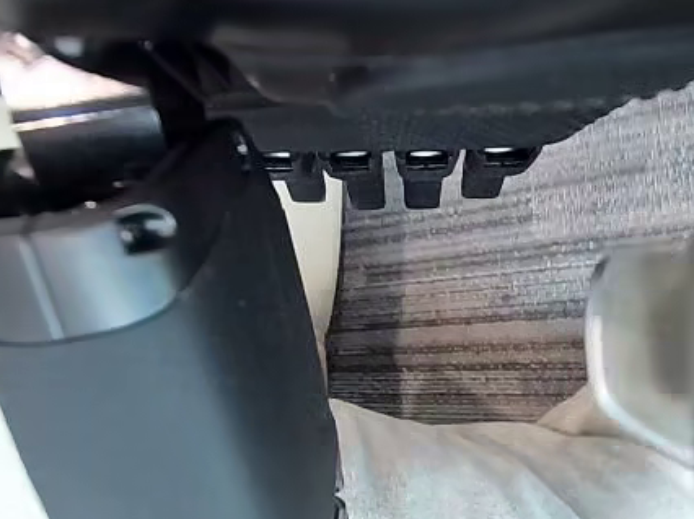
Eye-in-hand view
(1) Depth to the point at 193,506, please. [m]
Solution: About 0.062 metres.
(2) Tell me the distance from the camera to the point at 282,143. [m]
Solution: About 0.081 metres.
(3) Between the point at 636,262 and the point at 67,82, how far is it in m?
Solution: About 0.079 metres.
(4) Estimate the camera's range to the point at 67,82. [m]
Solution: About 0.052 metres.
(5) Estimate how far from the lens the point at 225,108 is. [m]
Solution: About 0.066 metres.
